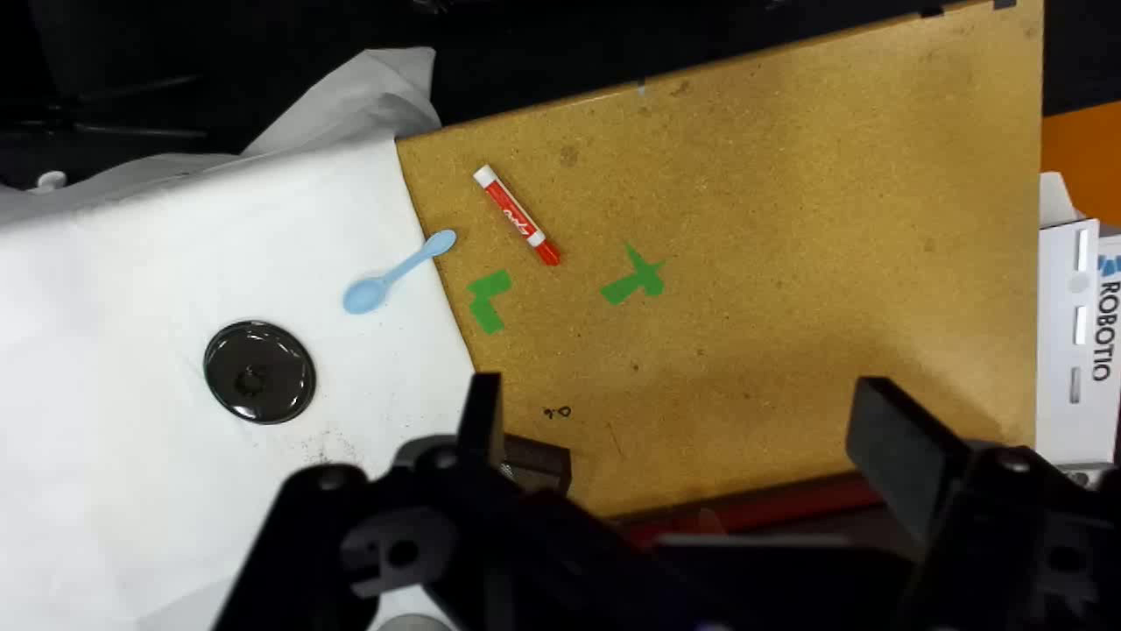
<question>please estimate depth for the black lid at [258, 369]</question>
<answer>0.702 metres</answer>
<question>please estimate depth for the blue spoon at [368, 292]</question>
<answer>0.678 metres</answer>
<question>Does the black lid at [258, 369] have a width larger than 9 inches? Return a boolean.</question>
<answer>False</answer>
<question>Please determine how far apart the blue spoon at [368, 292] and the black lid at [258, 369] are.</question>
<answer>0.153 metres</answer>
